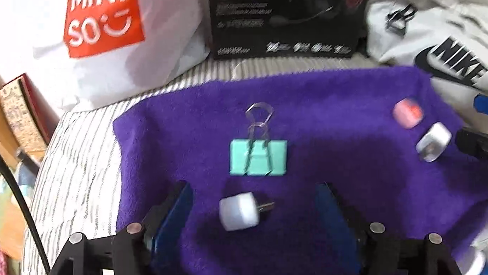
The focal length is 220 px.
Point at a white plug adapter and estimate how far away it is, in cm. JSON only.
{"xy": [239, 212], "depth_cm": 12.6}
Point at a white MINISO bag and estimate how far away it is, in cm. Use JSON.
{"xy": [100, 2], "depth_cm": 11.8}
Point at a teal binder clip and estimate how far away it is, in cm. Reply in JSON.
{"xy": [259, 157], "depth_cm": 16.3}
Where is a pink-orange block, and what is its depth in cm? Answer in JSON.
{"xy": [407, 112], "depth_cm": 19.5}
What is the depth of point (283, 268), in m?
0.121
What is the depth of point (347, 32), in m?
0.265
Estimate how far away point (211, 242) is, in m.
0.131
